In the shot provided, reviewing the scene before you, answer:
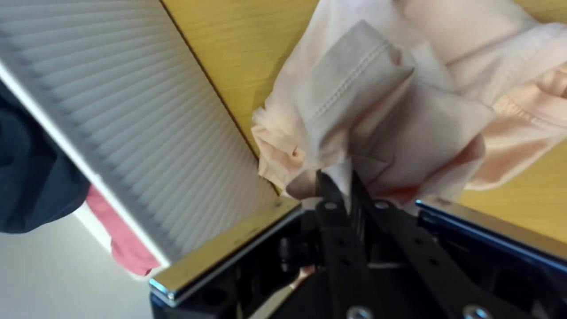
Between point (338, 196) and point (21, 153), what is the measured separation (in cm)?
25.6

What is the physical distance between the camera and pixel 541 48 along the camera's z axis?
0.192m

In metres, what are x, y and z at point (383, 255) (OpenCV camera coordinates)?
(0.034, 0.032, 0.108)

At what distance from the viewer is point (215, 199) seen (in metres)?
0.237

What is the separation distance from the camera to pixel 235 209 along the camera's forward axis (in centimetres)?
25.5

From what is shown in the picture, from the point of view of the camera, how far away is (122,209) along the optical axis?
16.4cm

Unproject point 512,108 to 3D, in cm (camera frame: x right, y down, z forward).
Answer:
(15.2, -3.4, 21.5)

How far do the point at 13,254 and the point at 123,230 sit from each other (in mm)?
173

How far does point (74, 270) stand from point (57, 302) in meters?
0.039

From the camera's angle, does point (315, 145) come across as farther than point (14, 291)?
No

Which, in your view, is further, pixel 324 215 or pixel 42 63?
pixel 42 63

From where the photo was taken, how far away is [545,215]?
271 mm

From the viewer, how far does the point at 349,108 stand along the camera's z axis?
0.503 ft

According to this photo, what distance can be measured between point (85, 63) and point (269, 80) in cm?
13.8

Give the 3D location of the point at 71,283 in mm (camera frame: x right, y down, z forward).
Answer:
(-257, 150, 396)

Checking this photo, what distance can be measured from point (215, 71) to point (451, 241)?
23.2 centimetres

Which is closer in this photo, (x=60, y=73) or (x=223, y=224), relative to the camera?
(x=60, y=73)

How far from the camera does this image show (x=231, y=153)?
28.0 cm

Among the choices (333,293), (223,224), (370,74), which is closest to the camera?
(333,293)

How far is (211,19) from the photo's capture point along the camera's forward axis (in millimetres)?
262

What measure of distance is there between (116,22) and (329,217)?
7.38 inches

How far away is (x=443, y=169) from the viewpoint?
0.175 meters

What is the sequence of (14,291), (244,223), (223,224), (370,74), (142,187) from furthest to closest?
(14,291) → (223,224) → (142,187) → (370,74) → (244,223)
